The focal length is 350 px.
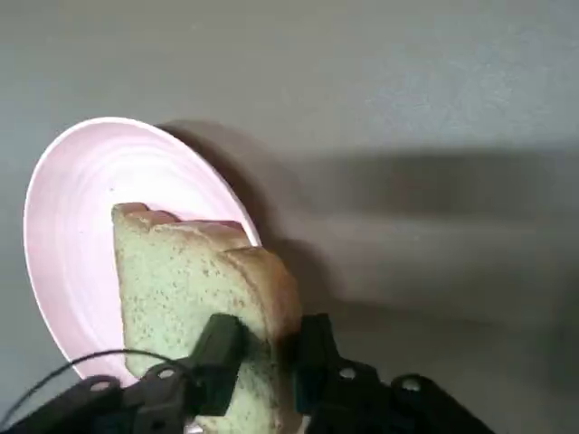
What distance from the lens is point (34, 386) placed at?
0.340 m

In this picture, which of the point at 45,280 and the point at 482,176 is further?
the point at 45,280

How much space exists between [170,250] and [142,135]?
0.069 metres

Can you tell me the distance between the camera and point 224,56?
0.606 feet

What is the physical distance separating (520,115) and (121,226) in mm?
209

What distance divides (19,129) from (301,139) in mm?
236

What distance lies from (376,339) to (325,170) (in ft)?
0.300

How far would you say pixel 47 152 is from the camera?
220 mm

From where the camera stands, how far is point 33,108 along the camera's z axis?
25.6 cm

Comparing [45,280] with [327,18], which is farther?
[45,280]

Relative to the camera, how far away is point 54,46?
23.4 centimetres

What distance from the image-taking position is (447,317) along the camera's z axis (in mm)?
165

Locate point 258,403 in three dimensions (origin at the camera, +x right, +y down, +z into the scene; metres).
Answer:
(-0.015, 0.079, 0.149)

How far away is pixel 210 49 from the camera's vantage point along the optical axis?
0.614 ft

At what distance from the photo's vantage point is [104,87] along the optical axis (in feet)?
0.734

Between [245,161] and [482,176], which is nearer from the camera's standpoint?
[482,176]

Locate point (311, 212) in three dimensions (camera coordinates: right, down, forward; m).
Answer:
(0.010, -0.005, 0.182)
